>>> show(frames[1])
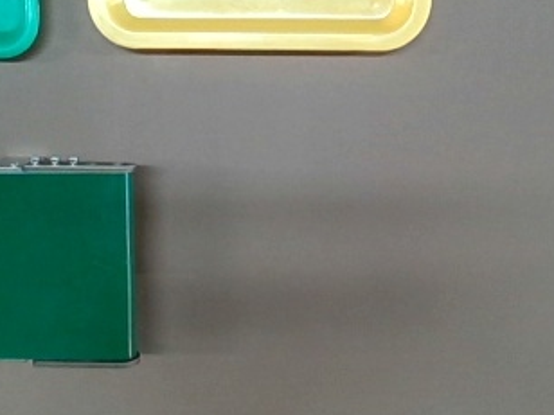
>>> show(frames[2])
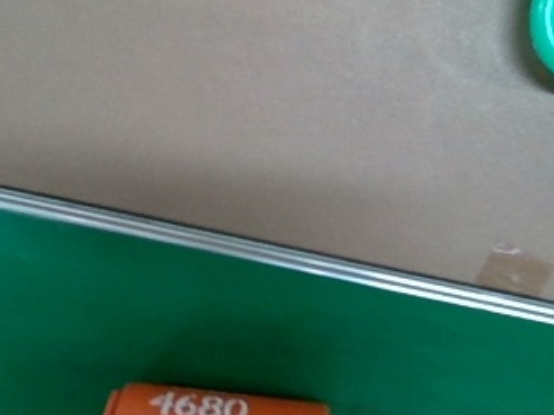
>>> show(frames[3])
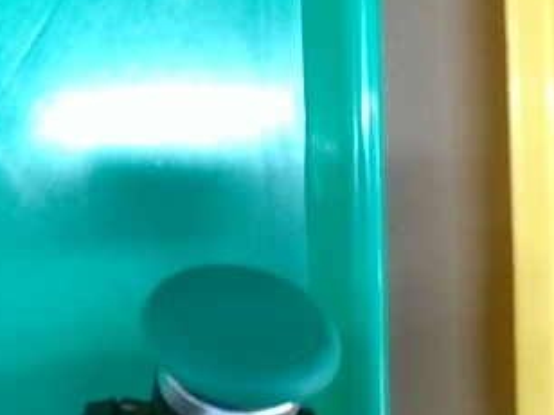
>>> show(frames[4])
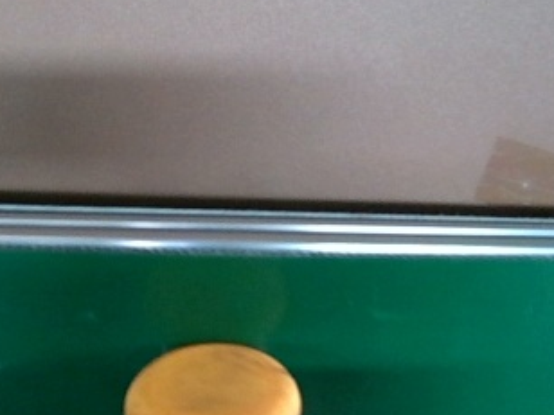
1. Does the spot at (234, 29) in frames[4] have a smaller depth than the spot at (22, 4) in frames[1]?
Yes.
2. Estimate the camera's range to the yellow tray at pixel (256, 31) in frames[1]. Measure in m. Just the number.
0.551
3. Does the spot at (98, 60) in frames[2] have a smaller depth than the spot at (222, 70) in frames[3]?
No.
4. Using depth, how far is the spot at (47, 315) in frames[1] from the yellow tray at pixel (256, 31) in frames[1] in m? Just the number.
0.276
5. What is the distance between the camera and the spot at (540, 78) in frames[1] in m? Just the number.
0.575
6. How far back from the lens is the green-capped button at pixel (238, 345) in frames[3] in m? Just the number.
0.131
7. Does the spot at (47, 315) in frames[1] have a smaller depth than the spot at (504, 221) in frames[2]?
No.
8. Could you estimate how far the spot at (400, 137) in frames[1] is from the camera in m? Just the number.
0.582
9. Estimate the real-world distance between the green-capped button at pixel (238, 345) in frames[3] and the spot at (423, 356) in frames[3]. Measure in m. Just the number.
0.133
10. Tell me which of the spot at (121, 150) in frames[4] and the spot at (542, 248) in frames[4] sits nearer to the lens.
spot at (542, 248) in frames[4]
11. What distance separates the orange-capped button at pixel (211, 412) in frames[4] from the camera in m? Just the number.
0.154
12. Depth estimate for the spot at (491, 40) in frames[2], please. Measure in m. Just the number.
0.310
